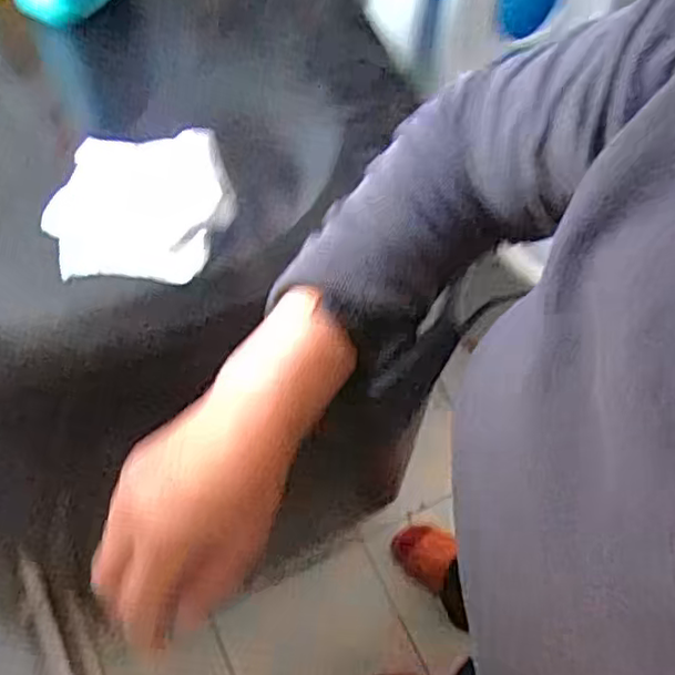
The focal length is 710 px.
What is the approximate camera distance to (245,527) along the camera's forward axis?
1.240 feet

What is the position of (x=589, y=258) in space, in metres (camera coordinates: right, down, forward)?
(0.099, -0.031, 0.279)

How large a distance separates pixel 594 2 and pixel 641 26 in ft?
3.996

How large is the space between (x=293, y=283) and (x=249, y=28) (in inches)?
20.71

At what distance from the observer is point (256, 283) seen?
101.0 cm

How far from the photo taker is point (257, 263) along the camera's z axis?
3.253 ft

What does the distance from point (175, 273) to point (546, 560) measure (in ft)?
1.205

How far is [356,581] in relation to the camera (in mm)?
1360

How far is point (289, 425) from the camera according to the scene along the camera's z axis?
0.383 metres

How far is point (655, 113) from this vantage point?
0.249m

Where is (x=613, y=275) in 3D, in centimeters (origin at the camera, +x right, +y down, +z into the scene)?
(10.5, -2.4, 27.1)

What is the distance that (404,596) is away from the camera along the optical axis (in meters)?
1.342

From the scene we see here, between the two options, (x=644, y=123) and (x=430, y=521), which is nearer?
(x=644, y=123)

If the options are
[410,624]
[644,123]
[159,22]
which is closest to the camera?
[644,123]

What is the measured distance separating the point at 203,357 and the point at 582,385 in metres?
0.866

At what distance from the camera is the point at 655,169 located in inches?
10.03

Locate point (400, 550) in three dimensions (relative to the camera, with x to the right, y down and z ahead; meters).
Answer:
(0.121, 0.409, 1.374)

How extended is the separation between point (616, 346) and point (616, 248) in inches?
1.46

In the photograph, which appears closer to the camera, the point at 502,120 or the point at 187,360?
the point at 502,120

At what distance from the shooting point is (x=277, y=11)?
794 millimetres

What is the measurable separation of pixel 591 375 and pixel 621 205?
66mm

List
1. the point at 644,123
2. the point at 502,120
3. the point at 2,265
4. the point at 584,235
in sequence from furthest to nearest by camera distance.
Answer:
1. the point at 2,265
2. the point at 502,120
3. the point at 584,235
4. the point at 644,123

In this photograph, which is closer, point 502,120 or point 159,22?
point 502,120
